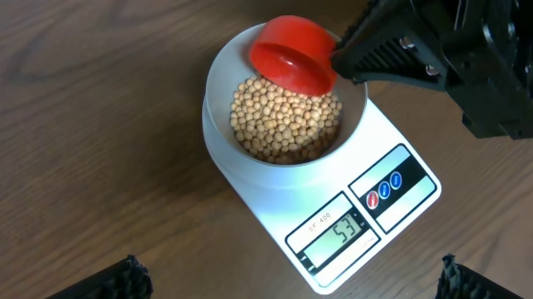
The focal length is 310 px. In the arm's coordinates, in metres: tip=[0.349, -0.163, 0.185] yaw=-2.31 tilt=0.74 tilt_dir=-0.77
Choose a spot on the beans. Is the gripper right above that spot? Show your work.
Beans: at (285, 120)
Where the gripper would land: (287, 267)
Gap right in the picture ≈ -0.005 m
Gap up in the picture ≈ 0.116 m
Picture right, in the arm's axes = (cos(yaw), sin(yaw)) = (cos(-2.31), sin(-2.31)) = (-0.674, -0.739)
Picture up, in the arm's axes = (-sin(yaw), cos(yaw)) = (0.739, -0.674)
Move = gap right × picture right + gap up × picture up = -0.005 × (-0.674, -0.739) + 0.116 × (0.739, -0.674) = (0.089, -0.074) m
Target = tip + move = (0.349, -0.163) + (0.089, -0.074) = (0.438, -0.237) m
Length of the move = √(0.089² + (-0.074)²) = 0.116 m
Lined up (within 0.02 m)? 0.116 ≥ 0.02, so no
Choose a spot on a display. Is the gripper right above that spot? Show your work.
Display: at (334, 233)
Where the gripper would land: (287, 267)
Gap right in the picture ≈ 0.039 m
Gap up in the picture ≈ 0.029 m
Picture right, in the arm's axes = (cos(yaw), sin(yaw)) = (cos(-2.31), sin(-2.31)) = (-0.674, -0.739)
Picture up, in the arm's axes = (-sin(yaw), cos(yaw)) = (0.739, -0.674)
Move = gap right × picture right + gap up × picture up = 0.039 × (-0.674, -0.739) + 0.029 × (0.739, -0.674) = (-0.005, -0.048) m
Target = tip + move = (0.349, -0.163) + (-0.005, -0.048) = (0.344, -0.211) m
Length of the move = √((-0.005)² + (-0.048)²) = 0.048 m
Lined up (within 0.02 m)? 0.048 ≥ 0.02, so no
